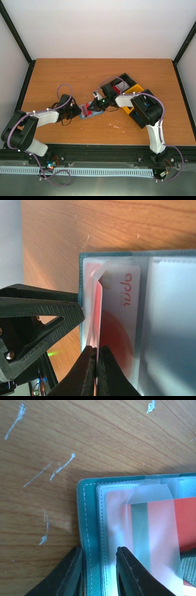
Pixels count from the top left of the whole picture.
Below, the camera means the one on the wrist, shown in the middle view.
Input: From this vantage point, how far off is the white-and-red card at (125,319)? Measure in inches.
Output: 4.0 in
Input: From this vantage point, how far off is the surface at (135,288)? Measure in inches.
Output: 3.6 in
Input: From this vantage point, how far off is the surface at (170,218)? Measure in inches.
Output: 2.9 in
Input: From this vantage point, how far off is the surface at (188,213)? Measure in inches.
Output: 2.6 in
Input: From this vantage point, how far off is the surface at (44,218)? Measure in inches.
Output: 9.4 in
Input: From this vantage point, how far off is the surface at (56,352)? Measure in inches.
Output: 10.8 in
